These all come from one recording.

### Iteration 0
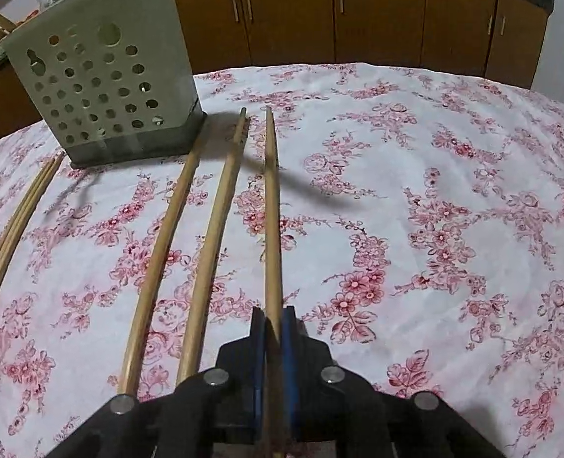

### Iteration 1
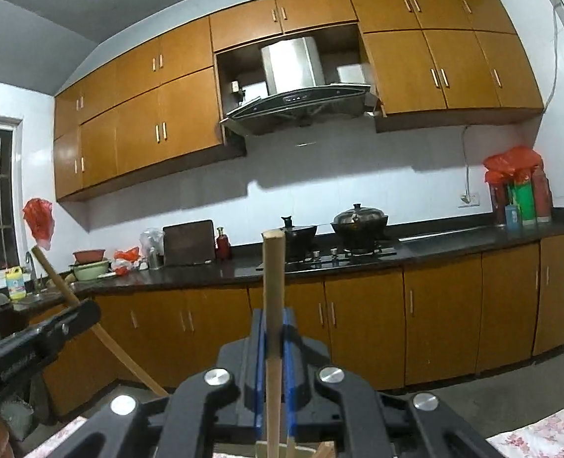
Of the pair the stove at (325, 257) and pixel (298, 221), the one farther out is pixel (298, 221).
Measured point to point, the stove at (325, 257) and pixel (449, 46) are 146 centimeters apart.
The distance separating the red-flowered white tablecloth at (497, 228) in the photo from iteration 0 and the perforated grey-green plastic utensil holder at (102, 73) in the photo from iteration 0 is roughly 27 centimeters.
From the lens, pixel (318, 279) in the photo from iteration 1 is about 141 centimeters away.
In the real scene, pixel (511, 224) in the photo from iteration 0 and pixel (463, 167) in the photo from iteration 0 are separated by 6 centimeters, point to point.
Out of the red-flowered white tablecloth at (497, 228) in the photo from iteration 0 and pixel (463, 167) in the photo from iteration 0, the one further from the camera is pixel (463, 167) in the photo from iteration 0.
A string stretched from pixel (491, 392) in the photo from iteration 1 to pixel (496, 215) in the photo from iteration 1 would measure 108 centimeters.
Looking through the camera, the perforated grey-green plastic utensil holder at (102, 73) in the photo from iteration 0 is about 16 centimeters away.
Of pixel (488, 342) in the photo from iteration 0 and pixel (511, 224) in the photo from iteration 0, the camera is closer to pixel (488, 342) in the photo from iteration 0.
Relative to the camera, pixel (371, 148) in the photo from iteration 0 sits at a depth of 21 centimeters.
